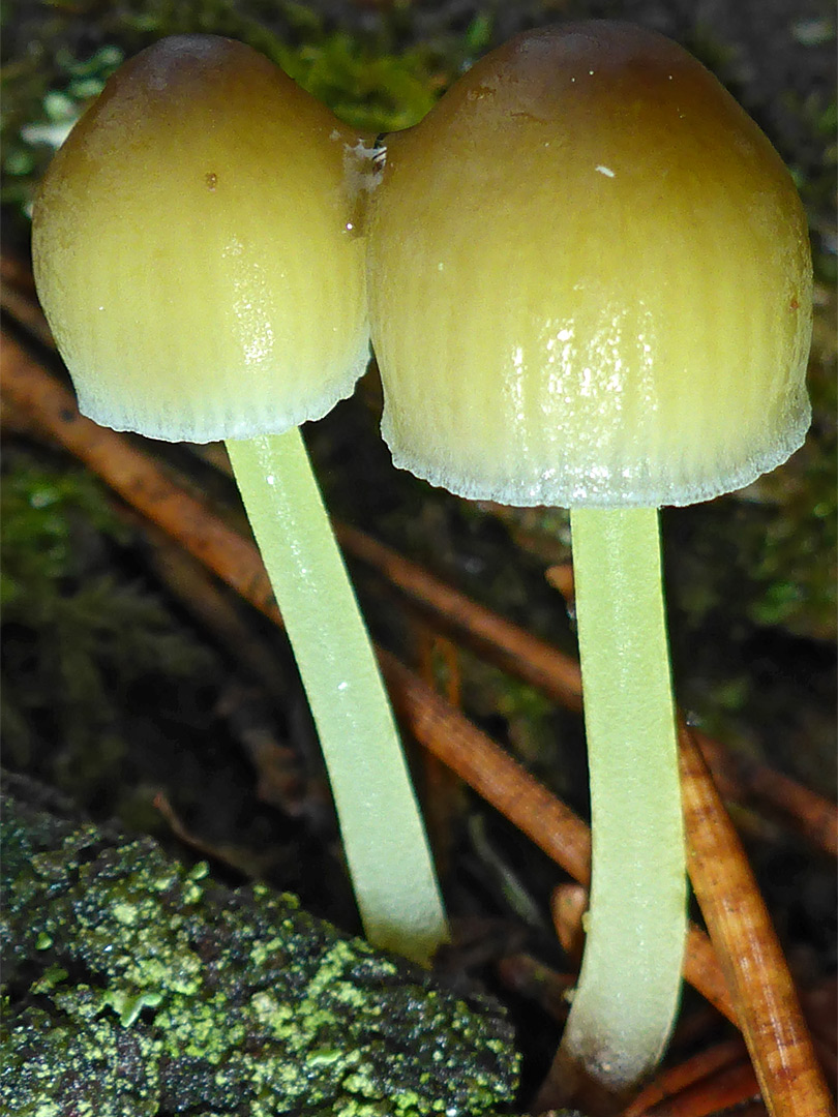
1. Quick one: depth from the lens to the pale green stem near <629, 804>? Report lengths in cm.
Roughly 4.5 cm
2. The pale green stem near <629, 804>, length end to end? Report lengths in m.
Roughly 0.016 m
